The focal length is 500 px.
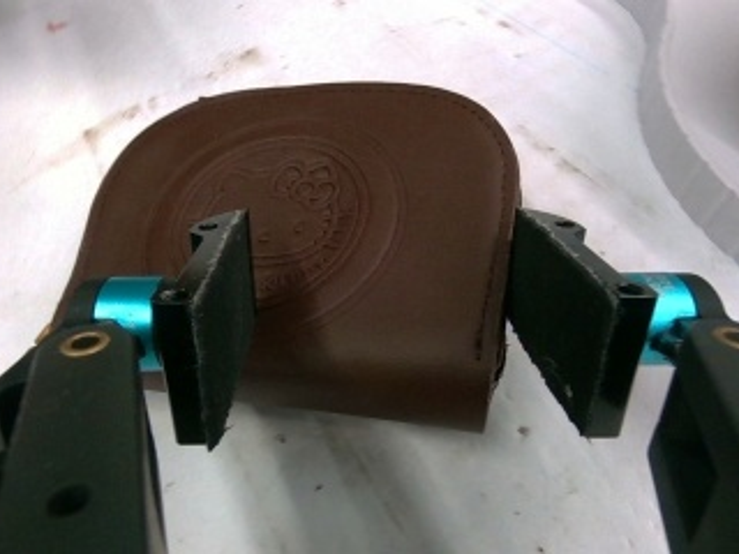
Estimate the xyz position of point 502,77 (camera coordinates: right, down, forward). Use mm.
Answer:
(45, -69, 175)

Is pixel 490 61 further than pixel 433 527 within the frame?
Yes

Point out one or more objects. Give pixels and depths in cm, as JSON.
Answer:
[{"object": "brown leather pouch", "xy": [315, 243], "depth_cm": 10.0}]

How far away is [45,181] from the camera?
173 millimetres

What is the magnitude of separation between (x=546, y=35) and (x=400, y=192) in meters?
0.123

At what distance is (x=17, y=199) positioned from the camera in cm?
16.9

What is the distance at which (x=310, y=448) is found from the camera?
11.3 centimetres

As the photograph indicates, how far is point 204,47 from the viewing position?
0.207 metres

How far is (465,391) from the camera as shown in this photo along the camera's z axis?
0.318ft

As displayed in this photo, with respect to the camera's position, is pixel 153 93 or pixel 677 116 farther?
pixel 153 93

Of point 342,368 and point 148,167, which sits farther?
point 148,167

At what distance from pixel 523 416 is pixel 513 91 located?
0.111 m

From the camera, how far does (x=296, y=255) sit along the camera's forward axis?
10.0 cm

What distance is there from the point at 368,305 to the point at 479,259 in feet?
0.072

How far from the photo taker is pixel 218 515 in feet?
0.351

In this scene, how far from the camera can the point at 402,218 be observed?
0.326ft

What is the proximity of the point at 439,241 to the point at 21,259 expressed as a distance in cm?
13.7

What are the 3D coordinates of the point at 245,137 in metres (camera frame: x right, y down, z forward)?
(-0.030, -0.034, 0.121)
